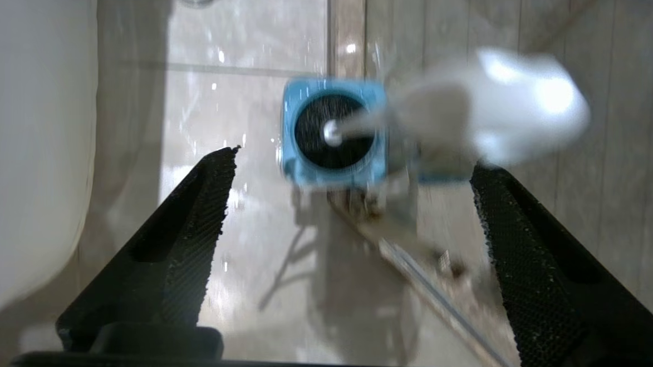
Please report the distance between the lens and point column 328, row 56. Roughly is fine. Spell it out. Answer: fifty centimetres
Depth of point column 344, row 131 from the viewer? Roughly is fine. Spell it out. Answer: thirty-five centimetres
What's the distance from my viewpoint to point column 13, row 122? Roughly is fine. Spell it out. Answer: thirty-two centimetres
In this picture, how far from the camera is point column 47, row 332? Roughly is fine. Spell it out. Answer: forty-eight centimetres
Depth estimate for point column 258, row 336, please. Roughly is fine. Spell it out. Answer: fifty-two centimetres
Estimate the real-world distance between point column 328, row 56 and point column 97, row 231. Roughly is fine. Spell it out. Answer: forty centimetres
What's the depth to point column 68, row 189? Roughly is fine. Spell it out. Answer: forty-two centimetres
depth from camera for point column 97, row 231
Roughly is fine. Spell it out. Answer: forty-eight centimetres
